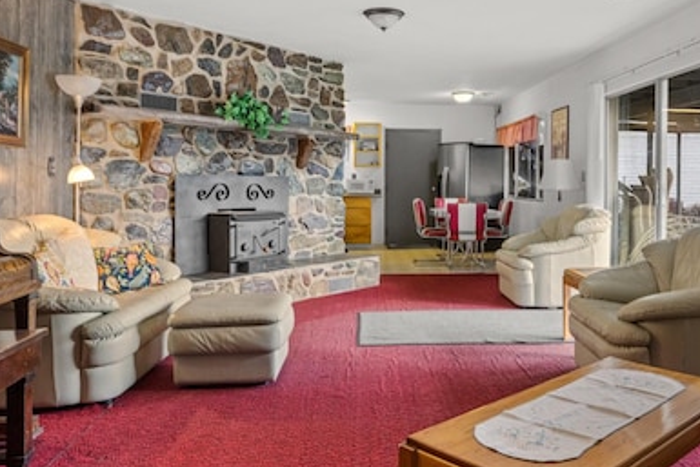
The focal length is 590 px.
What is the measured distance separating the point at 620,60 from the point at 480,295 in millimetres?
2595

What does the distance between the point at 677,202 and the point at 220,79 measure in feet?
13.3

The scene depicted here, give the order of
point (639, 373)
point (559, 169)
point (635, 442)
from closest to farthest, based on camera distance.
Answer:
point (635, 442) → point (639, 373) → point (559, 169)

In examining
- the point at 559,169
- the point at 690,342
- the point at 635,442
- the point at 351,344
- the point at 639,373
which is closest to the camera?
the point at 635,442

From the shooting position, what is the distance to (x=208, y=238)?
17.8ft

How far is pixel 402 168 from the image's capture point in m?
9.68

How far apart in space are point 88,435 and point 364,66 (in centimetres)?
484

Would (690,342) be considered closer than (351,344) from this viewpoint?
Yes

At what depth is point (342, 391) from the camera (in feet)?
10.7

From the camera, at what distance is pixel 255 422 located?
2.91 meters

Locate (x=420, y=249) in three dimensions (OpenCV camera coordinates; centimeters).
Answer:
(113, 24, 922)

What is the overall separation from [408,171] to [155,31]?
213 inches

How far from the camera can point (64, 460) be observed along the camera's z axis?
264cm

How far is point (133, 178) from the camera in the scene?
4920 mm

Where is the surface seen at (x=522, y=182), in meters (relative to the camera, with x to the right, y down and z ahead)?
(2.58, -0.76, 8.53)

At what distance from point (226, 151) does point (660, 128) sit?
380 cm

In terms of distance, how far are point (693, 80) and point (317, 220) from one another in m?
3.73

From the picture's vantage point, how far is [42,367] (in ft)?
10.2

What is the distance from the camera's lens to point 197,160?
5.30 meters

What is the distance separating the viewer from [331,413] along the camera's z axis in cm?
298

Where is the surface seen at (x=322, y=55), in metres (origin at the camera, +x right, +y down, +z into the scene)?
(-0.26, -1.83, 6.03)

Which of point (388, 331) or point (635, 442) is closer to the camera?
point (635, 442)
